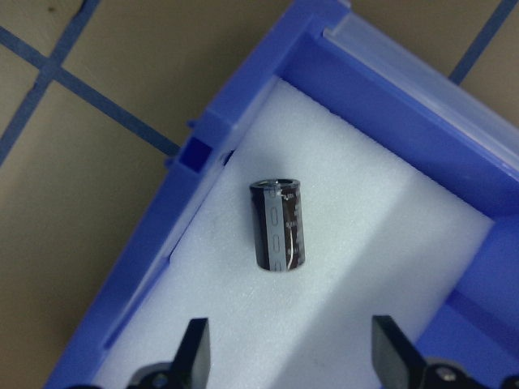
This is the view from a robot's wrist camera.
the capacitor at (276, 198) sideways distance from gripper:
0.3cm left.
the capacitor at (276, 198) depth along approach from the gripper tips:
6.9cm.
